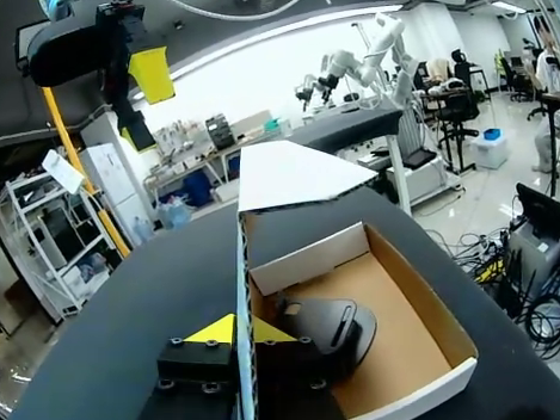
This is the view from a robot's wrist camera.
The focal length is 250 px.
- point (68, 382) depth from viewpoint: 20 centimetres
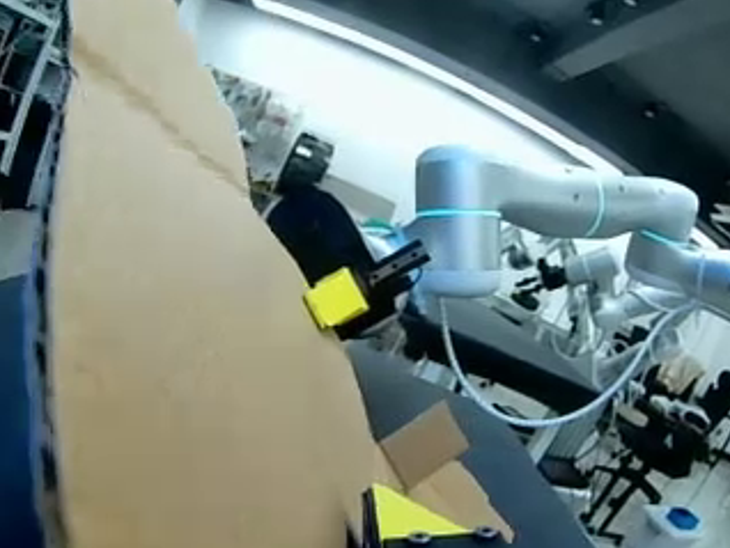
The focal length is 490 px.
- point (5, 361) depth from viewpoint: 30 centimetres
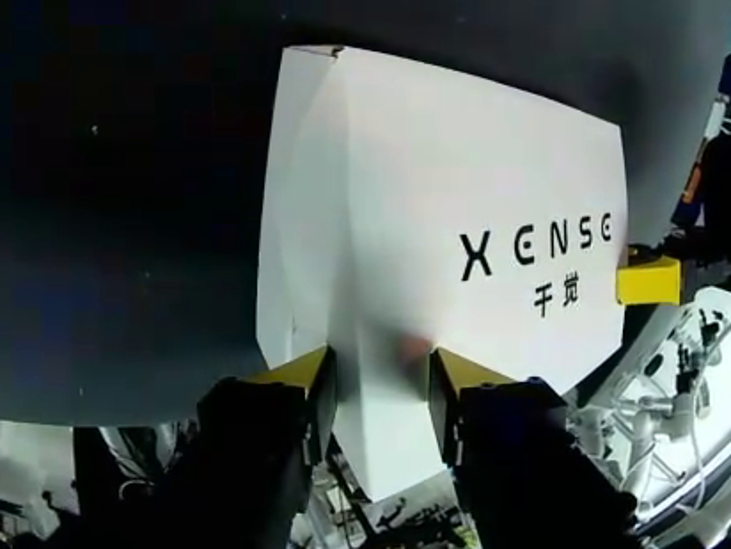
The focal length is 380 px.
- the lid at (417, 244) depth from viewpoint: 10 centimetres
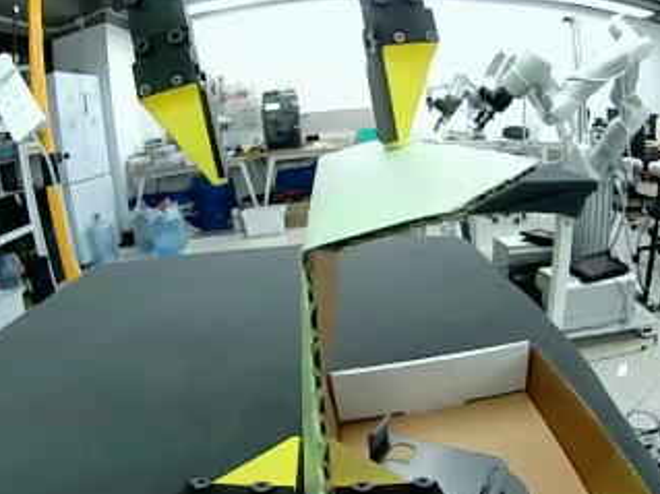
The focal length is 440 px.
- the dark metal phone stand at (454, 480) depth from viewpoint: 17 centimetres
